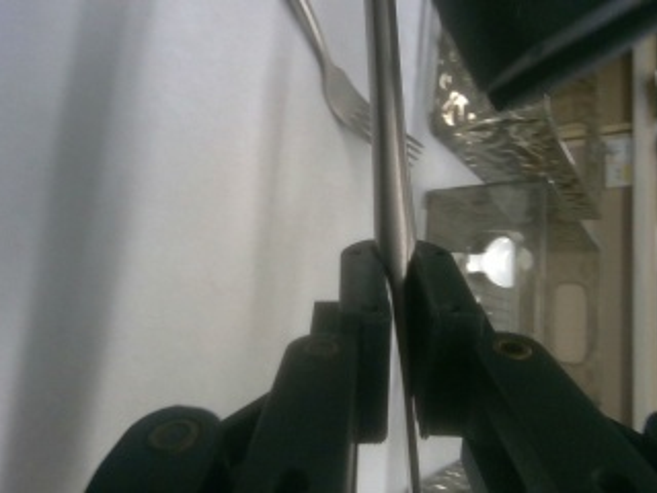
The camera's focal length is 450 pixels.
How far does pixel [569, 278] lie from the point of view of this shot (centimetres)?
46

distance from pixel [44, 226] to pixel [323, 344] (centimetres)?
10

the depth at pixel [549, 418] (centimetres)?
5

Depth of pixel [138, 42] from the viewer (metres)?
0.14

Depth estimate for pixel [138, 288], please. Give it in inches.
6

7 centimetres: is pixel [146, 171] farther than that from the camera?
Yes

